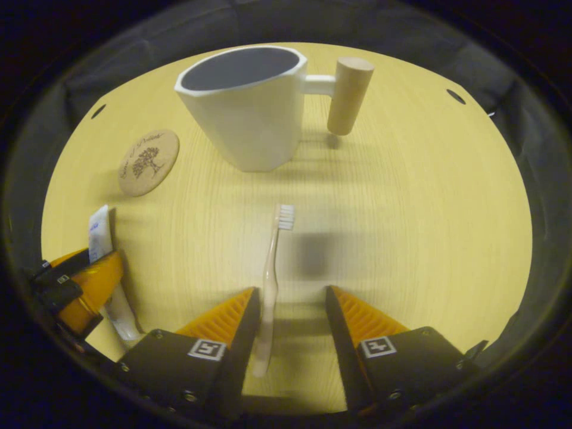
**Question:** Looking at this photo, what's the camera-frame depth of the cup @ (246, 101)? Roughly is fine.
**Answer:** ~7cm

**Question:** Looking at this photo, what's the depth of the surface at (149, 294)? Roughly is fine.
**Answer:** ~13cm

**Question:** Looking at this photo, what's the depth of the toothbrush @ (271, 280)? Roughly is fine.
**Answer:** ~14cm

